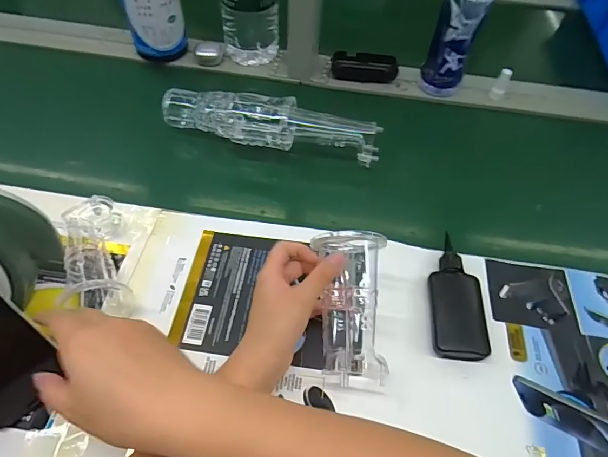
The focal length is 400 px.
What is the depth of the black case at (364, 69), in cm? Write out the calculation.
Endpoints: (331, 65), (398, 70)
Real size ≈ 11.6 cm
Apparent size = √((398 - 331)² + (70 - 65)²) = 67 px
Distance = focal length × real size / apparent size = 400 × 11.6 / 67 = 69.3 cm
